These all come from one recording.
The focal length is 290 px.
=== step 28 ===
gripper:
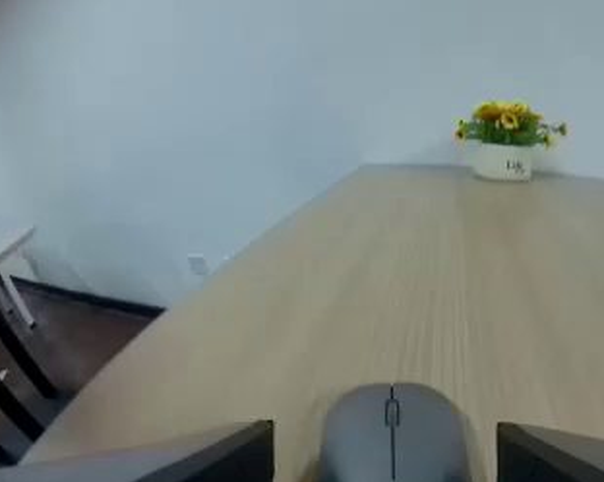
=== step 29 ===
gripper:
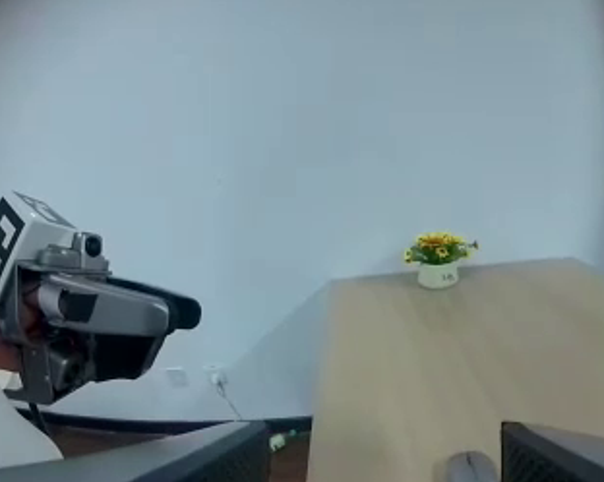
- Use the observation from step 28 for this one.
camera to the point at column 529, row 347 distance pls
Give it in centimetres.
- About 14.0 cm from the camera.
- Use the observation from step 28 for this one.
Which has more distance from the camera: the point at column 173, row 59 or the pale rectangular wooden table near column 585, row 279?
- The point at column 173, row 59, it's more distant.
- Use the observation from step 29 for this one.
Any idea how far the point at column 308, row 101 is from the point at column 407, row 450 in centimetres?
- Roughly 96.3 cm.
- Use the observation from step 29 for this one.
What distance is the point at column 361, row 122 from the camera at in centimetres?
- It's about 91.7 cm away.
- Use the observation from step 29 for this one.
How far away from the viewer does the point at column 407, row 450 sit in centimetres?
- That's 32.8 cm.
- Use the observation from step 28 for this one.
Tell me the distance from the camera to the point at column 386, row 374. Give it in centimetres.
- Estimated at 15.3 cm.
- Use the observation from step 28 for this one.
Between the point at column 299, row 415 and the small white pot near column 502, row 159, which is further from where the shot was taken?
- It's the small white pot near column 502, row 159.
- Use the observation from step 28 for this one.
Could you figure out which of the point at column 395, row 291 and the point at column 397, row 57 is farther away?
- The point at column 397, row 57.
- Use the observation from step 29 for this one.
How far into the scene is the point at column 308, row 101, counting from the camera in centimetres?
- That's 92.9 cm.
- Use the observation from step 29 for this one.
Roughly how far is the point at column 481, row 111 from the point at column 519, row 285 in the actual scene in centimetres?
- It comes to 60.4 cm.
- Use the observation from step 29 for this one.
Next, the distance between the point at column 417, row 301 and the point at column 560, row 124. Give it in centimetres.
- Best guess: 85.9 cm.
